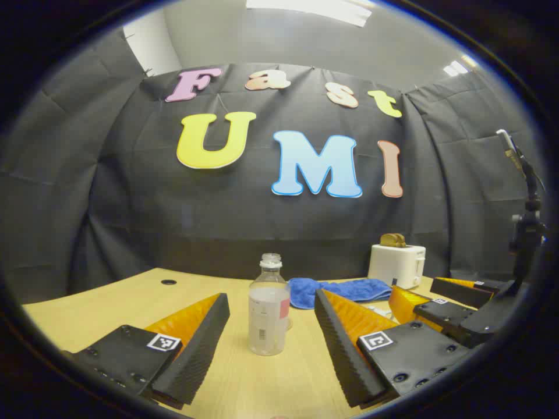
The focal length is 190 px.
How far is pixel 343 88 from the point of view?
81.0 centimetres

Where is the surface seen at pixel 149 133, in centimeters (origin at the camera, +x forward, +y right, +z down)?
(69.6, -64.7, -44.5)

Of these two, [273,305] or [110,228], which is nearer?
[273,305]

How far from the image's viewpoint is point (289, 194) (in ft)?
2.394

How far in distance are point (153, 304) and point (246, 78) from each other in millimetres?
1197

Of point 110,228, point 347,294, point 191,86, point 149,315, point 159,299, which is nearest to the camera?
point 149,315

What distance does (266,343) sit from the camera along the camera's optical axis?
0.219m

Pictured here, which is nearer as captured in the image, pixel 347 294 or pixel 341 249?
pixel 347 294

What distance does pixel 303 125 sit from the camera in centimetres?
76.5

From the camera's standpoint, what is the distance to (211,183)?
708mm

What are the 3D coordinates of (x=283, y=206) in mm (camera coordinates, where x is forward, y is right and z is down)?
(724, 15, -12)

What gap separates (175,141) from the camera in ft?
2.316

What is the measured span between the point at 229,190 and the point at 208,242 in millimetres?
249

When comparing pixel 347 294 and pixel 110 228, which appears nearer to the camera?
pixel 347 294

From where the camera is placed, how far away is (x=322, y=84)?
802 mm

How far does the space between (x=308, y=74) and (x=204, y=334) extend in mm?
1239

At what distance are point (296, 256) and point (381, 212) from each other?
451 mm

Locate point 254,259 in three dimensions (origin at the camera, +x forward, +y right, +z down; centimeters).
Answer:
(70.2, -9.8, 22.2)

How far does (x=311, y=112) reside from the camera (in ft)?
2.547

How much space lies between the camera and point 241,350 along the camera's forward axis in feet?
0.775

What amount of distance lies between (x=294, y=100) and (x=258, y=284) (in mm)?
914

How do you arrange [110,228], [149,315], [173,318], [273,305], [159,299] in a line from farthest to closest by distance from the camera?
[110,228] → [159,299] → [149,315] → [273,305] → [173,318]

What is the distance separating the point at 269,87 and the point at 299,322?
1.107 m
